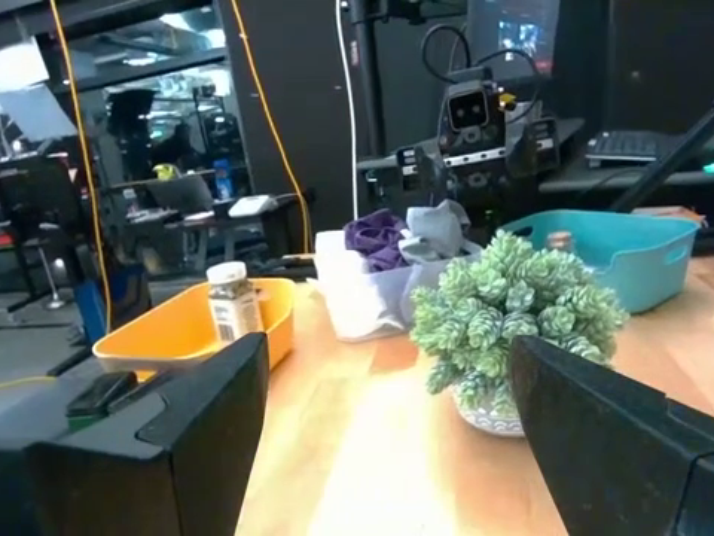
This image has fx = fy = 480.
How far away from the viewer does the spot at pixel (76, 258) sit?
About 2627mm.

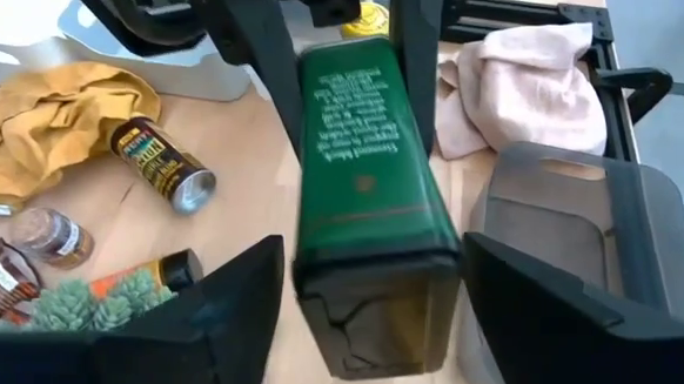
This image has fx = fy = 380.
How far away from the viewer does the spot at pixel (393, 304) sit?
About 77mm.

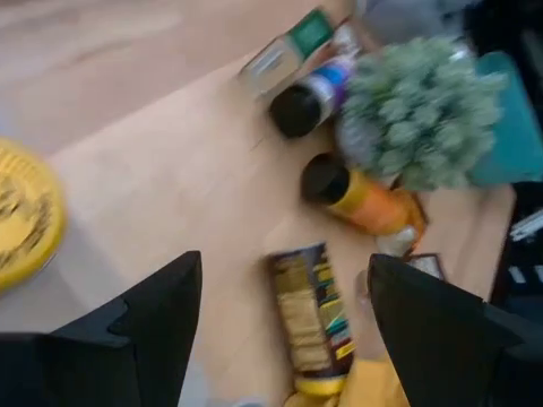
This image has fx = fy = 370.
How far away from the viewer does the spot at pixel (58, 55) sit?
About 238mm.

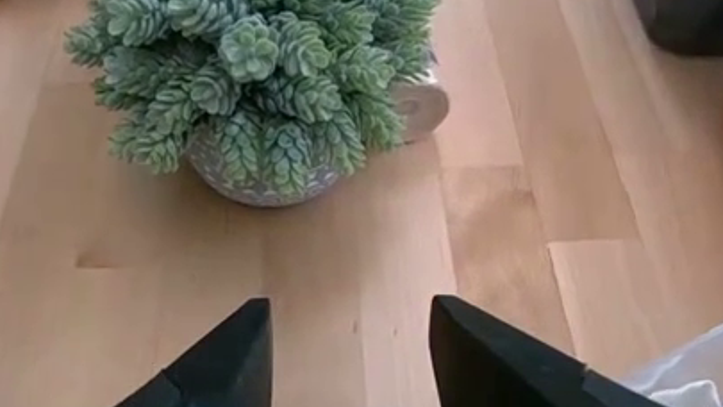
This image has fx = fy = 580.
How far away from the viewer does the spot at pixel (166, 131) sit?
About 223mm.

